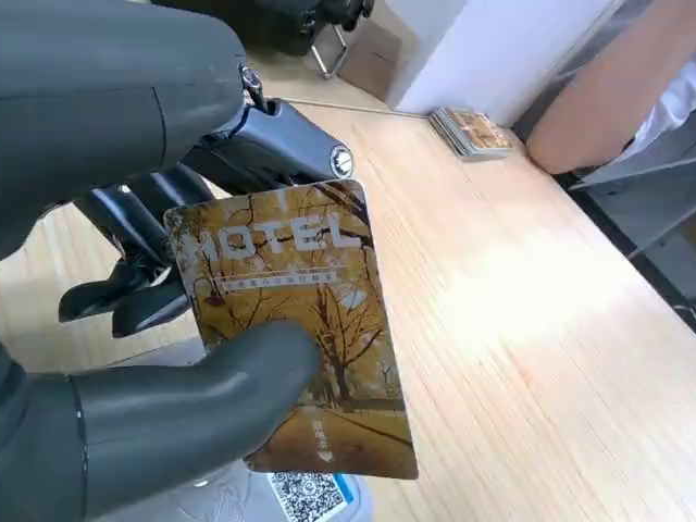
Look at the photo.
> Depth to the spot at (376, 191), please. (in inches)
13.9 in
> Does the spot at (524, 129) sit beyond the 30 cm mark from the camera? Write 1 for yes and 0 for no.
1
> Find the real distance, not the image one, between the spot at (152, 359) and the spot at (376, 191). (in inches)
8.4 in
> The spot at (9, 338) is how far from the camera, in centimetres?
16.4 cm
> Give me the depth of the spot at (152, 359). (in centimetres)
19.1 cm
